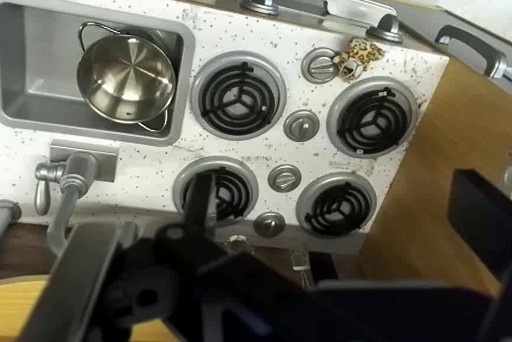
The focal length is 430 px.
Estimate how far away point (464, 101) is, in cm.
57.4
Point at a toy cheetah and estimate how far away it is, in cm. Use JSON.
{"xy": [362, 50], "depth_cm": 57.8}
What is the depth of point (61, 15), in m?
0.565
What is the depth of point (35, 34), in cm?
58.5
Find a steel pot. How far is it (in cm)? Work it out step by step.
Location: (126, 79)
Edge pixels: (77, 72), (174, 86)
Span in pixels = sqrt((174 - 77)^2 + (86 - 72)^2) = 98 px
Actual span: about 12.7 cm
Depth = focal length * actual span / span in pixels = 430 * 12.7 / 98 = 55.7 cm
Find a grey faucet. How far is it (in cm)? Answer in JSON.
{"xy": [73, 184], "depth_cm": 56.7}
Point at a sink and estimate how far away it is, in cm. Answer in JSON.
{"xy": [47, 54], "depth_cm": 60.2}
